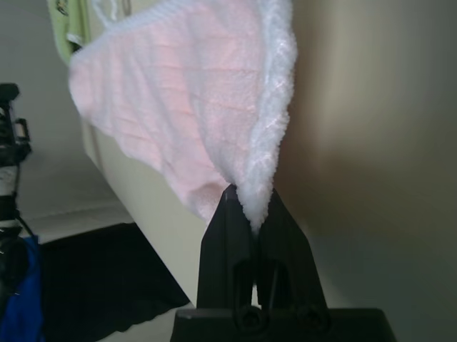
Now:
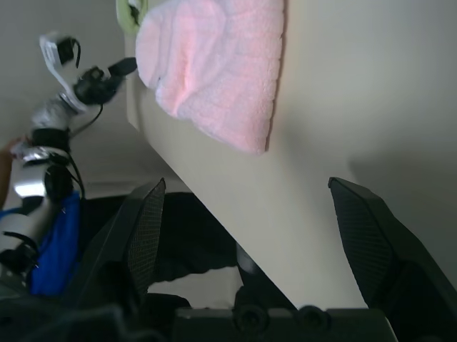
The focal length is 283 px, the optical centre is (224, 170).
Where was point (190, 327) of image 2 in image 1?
on the gripper
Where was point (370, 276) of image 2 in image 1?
on the gripper
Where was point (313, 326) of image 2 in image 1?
on the gripper
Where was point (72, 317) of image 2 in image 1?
on the gripper
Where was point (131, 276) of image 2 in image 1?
on the gripper
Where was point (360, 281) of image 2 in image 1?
on the gripper
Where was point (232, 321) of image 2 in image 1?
on the gripper
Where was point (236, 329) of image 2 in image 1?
on the gripper
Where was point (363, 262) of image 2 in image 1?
on the gripper
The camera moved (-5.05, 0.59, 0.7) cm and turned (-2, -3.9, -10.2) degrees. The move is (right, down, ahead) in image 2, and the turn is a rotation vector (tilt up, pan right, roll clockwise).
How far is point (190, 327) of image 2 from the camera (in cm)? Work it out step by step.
In image 1: it moves with the camera, so can't triangulate
Depth by eye ~ 6.2 cm
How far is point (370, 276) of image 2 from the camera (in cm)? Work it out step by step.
In image 1: it moves with the camera, so can't triangulate
Depth by eye ~ 9.0 cm
